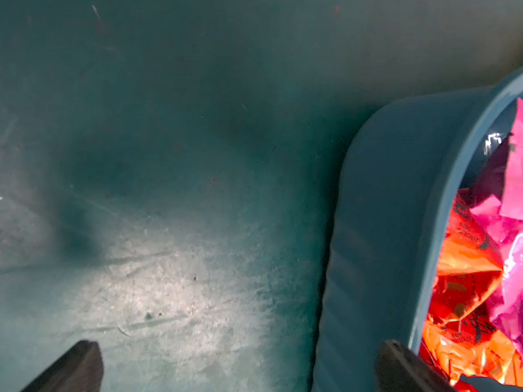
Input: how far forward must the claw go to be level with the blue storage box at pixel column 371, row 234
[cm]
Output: That'd be 4.0 cm.
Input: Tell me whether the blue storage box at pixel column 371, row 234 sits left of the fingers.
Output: No
